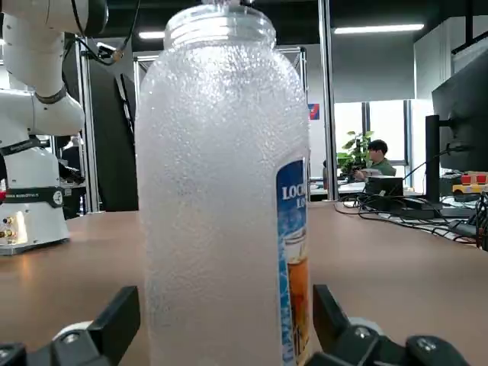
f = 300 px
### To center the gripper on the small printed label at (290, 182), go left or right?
right

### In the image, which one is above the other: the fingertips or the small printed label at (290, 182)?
the small printed label at (290, 182)

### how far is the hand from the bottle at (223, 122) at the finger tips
8.7 cm

